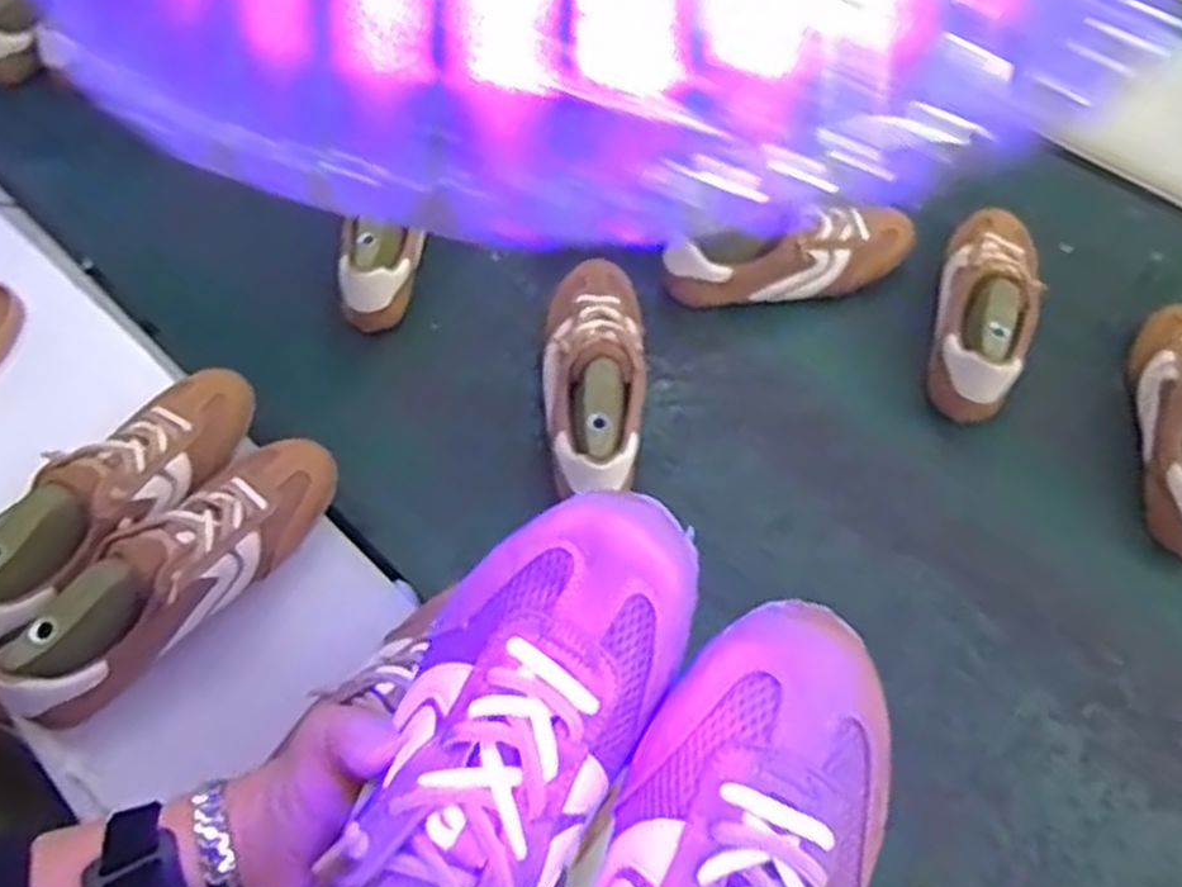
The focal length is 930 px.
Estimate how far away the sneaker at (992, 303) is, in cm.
85.8
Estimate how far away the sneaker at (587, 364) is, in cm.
79.7
